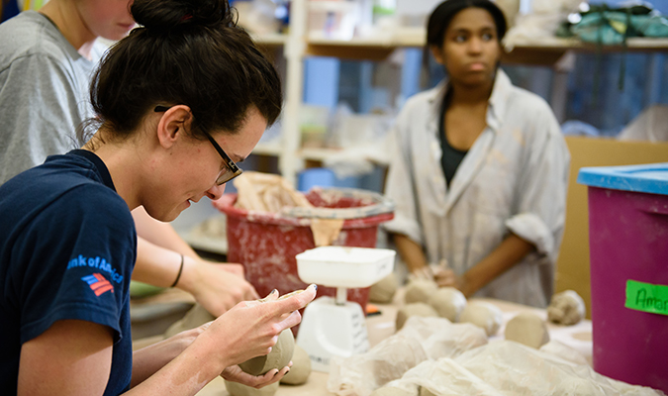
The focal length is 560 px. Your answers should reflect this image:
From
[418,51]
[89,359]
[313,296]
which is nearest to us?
[89,359]

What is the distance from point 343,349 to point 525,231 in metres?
1.02

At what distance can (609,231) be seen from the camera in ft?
3.51

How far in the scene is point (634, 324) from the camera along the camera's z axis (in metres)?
1.04

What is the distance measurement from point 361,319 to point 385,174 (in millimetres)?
1966

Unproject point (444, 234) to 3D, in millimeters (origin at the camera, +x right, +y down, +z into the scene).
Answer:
(412, 134, 2086)

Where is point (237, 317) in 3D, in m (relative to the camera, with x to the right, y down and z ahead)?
(-0.13, 0.16, 0.75)

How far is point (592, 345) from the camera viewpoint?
122cm

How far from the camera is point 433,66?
308 cm

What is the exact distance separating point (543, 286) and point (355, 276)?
4.26 feet

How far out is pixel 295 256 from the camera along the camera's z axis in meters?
1.19

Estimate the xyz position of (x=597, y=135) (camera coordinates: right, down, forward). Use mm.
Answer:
(1141, -272, 2434)

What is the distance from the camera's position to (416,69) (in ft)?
10.4

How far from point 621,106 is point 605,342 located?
193cm

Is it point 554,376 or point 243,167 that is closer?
point 554,376

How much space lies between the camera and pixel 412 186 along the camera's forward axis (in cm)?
215

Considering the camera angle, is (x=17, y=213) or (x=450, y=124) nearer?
(x=17, y=213)

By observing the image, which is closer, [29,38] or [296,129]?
[29,38]

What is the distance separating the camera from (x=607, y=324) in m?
1.09

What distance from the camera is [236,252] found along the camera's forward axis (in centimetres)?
129

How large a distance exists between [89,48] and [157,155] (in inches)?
21.0

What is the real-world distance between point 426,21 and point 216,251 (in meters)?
1.63

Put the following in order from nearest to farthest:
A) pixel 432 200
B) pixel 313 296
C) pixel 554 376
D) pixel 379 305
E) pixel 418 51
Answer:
pixel 313 296, pixel 554 376, pixel 379 305, pixel 432 200, pixel 418 51
